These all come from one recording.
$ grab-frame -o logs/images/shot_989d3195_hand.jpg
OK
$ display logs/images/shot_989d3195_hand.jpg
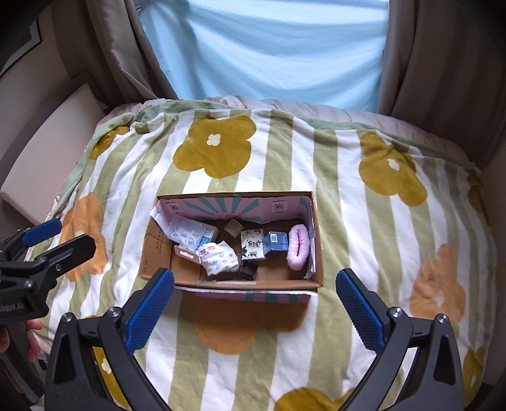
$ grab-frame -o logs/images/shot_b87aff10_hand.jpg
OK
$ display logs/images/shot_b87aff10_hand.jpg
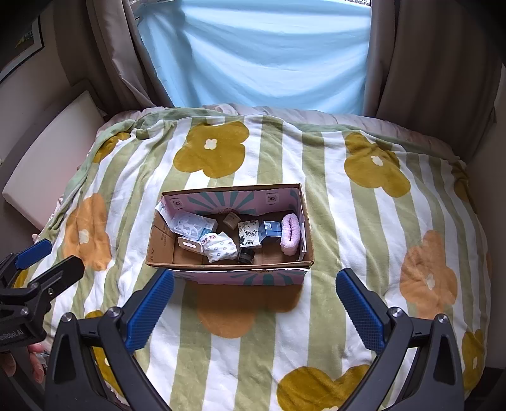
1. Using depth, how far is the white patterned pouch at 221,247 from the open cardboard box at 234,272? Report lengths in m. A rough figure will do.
0.08m
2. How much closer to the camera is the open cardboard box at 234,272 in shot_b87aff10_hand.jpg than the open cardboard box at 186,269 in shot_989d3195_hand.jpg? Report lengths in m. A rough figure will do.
0.07m
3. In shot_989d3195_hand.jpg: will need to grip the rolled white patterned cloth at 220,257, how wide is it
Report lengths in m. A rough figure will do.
0.07m
